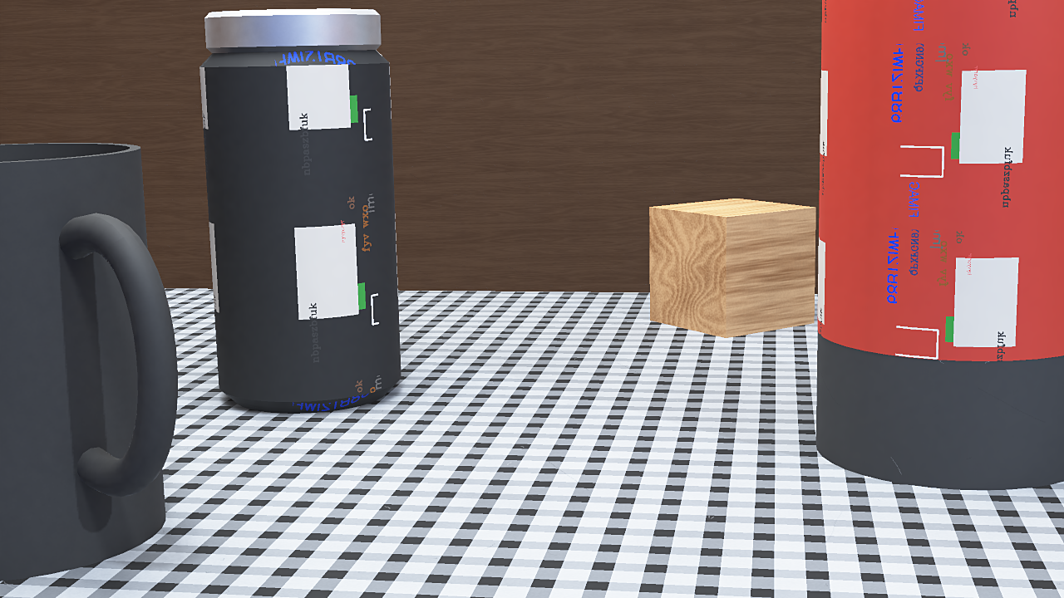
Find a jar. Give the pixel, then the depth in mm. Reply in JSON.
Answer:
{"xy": [301, 208], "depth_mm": 520}

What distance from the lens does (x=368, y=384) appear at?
54.2 centimetres

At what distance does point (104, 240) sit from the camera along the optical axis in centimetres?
35.5

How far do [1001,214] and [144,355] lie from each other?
0.802 ft

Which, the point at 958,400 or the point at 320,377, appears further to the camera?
the point at 320,377

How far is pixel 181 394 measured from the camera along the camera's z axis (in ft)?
1.883

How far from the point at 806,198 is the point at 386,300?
3.076 metres

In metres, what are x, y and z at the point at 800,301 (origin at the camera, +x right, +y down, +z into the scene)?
(0.129, 0.001, 0.683)

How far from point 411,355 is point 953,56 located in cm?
30.2

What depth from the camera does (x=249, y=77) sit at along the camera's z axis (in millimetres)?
513

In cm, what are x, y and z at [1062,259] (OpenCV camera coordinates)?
(15.7, -1.2, 42.3)

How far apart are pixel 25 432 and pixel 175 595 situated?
5.8 centimetres

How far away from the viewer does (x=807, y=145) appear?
11.488 ft

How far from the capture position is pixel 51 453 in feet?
1.224

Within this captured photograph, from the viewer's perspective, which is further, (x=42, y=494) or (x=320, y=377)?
(x=320, y=377)

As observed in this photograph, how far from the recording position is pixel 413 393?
567 millimetres

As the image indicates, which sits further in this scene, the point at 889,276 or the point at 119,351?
the point at 889,276

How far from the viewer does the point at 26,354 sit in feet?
1.201
